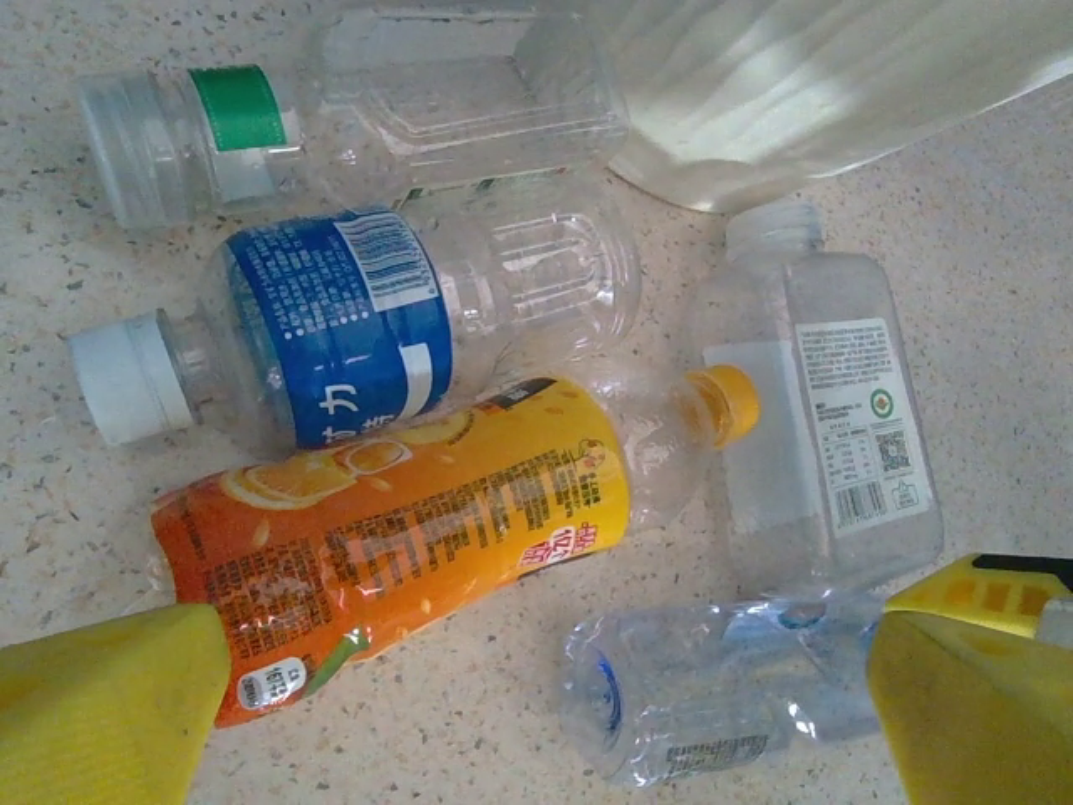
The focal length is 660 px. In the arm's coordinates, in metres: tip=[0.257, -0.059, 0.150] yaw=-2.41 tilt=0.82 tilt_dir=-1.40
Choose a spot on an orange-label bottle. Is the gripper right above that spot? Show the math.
Orange-label bottle: at (329, 552)
Going straight down, the gripper lands at: (391, 594)
Offset right in the image: about -0.016 m
Offset up in the image: about 0.010 m
Image right, in the arm's axes = (cos(yaw), sin(yaw)) = (cos(-2.41), sin(-2.41)) = (-0.744, -0.668)
Image up, in the arm's axes = (-sin(yaw), cos(yaw)) = (0.668, -0.744)
Move = offset right * image right + offset up * image up = -0.016 * (-0.744, -0.668) + 0.010 * (0.668, -0.744) = (0.019, 0.003) m
Goal = tip + move = (0.257, -0.059) + (0.019, 0.003) = (0.276, -0.056) m
Distance to move = sqrt(0.019^2 + 0.003^2) = 0.019 m
Lined up (within 0.02 m)? 0.019 < 0.02, so yes
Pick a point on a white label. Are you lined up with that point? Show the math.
White label: at (877, 485)
Going straight down, the gripper lands at: (391, 594)
Offset right in the image: about 0.201 m
Offset up in the image: about 0.033 m
Image right, in the arm's axes = (cos(yaw), sin(yaw)) = (cos(-2.41), sin(-2.41)) = (-0.744, -0.668)
Image up, in the arm's axes = (-sin(yaw), cos(yaw)) = (0.668, -0.744)
Move = offset right * image right + offset up * image up = 0.201 * (-0.744, -0.668) + 0.033 * (0.668, -0.744) = (-0.128, -0.159) m
Goal = tip + move = (0.257, -0.059) + (-0.128, -0.159) = (0.129, -0.218) m
Distance to move = sqrt((-0.128)^2 + (-0.159)^2) = 0.204 m
Lined up (within 0.02 m)? 0.204 >= 0.02, so no
